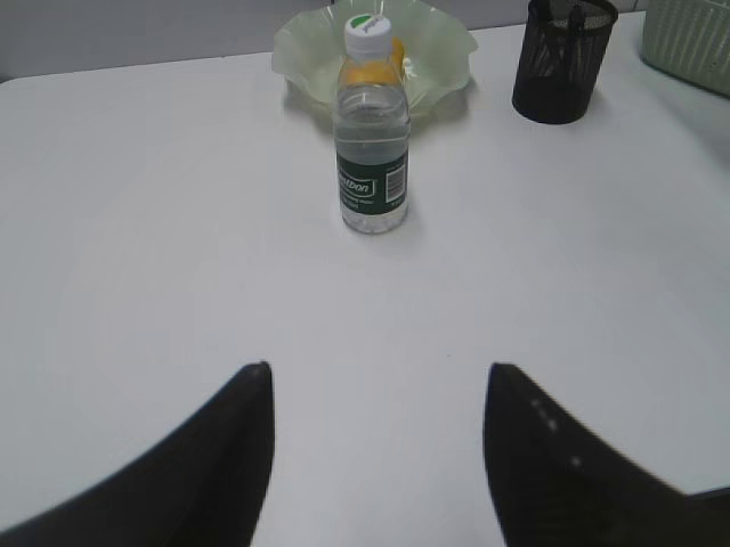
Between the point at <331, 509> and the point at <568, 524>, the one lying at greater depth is the point at <331, 509>.
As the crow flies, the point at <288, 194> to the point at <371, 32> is one hundred eighty-eight millimetres.
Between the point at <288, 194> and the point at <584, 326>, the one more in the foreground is the point at <584, 326>.
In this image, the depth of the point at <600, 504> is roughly seventy millimetres.
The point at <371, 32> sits three hundred sixty-six millimetres from the camera.
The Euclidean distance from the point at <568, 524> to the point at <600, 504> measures seven millimetres.
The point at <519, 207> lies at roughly four hundred ninety-seven millimetres from the camera.
